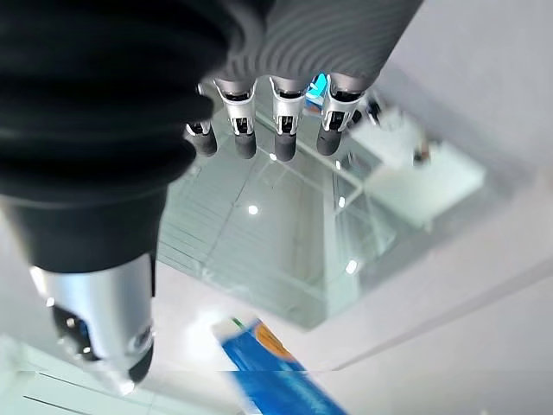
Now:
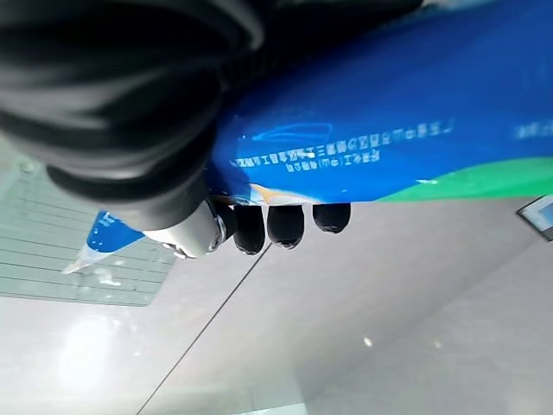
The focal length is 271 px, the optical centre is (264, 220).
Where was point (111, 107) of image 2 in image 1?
on the gripper
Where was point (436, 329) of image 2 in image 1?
out of view
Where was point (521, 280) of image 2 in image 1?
out of view
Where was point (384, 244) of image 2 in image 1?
out of view
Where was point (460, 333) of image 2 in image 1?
out of view
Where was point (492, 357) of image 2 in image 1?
out of view
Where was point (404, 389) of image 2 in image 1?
out of view
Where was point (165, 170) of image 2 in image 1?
on the gripper
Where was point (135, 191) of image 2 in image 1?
on the gripper
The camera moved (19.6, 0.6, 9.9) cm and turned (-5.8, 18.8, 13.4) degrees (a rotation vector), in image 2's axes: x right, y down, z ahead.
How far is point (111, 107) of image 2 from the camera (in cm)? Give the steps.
In image 1: it moves with the camera, so can't triangulate
Depth by eye ≈ 4.6 cm
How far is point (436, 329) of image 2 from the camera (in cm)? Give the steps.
In image 1: out of view, so can't triangulate
Depth by eye ≈ 106.9 cm
